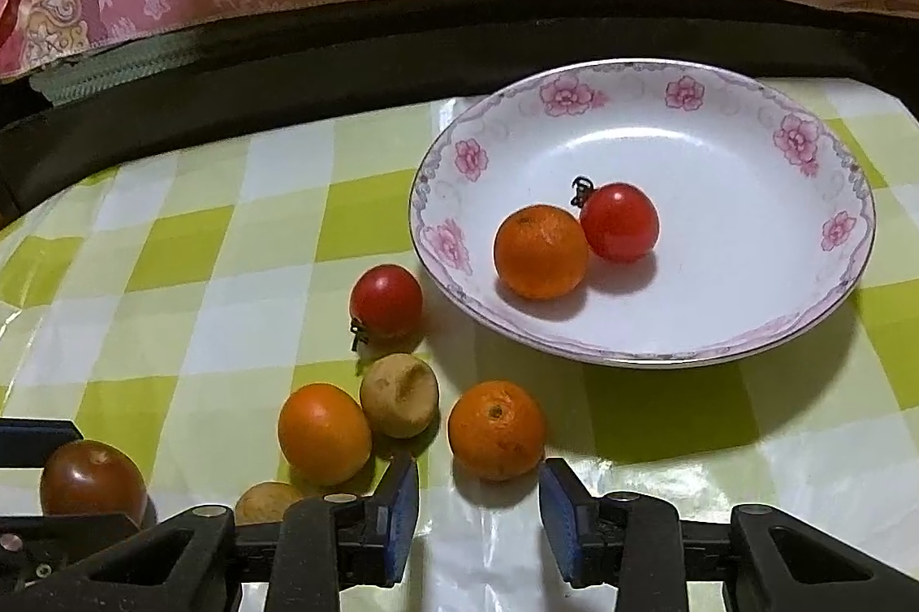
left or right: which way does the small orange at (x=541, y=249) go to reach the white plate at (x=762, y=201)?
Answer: right
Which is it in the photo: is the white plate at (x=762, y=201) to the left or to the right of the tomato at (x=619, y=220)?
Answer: right
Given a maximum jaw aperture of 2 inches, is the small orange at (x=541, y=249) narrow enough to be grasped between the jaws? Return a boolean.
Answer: true
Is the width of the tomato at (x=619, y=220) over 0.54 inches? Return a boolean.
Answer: true
